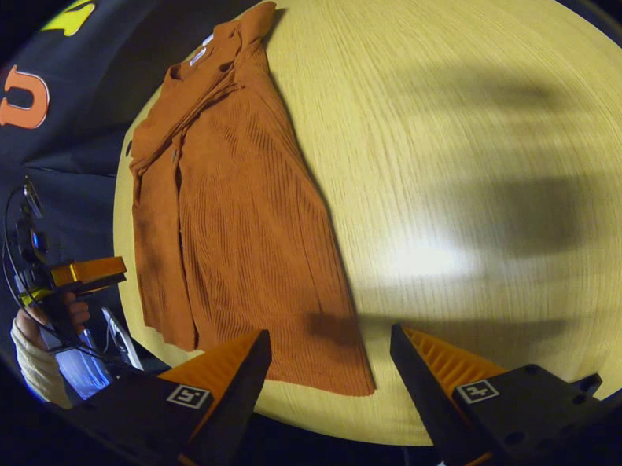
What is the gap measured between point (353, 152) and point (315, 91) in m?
0.085

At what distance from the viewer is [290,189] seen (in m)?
0.187

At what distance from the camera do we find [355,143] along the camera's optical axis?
164 millimetres

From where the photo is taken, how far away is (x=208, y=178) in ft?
0.855

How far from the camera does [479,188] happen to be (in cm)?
11.5

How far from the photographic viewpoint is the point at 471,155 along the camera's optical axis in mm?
117

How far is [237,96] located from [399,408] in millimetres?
384

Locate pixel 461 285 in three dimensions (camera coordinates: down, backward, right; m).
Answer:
(0.034, -0.120, 0.083)

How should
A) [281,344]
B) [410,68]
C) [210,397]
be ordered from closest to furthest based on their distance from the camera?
[210,397] < [410,68] < [281,344]

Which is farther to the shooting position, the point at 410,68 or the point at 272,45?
the point at 272,45

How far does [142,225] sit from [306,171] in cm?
39.4

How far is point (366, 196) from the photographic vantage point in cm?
15.8

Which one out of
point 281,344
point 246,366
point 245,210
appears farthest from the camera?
point 245,210

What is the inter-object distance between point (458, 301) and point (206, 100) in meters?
0.358

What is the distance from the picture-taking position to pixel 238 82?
240 mm

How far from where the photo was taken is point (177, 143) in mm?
314

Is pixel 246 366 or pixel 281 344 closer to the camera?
pixel 246 366

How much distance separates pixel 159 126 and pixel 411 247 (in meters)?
0.491

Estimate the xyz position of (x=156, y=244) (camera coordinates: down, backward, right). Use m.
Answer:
(0.023, -0.347, -0.245)

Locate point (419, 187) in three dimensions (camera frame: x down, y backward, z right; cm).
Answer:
(-3.0, -13.7, 6.4)

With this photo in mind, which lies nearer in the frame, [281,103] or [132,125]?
[281,103]

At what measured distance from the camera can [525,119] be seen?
93mm

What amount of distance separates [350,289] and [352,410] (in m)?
0.122
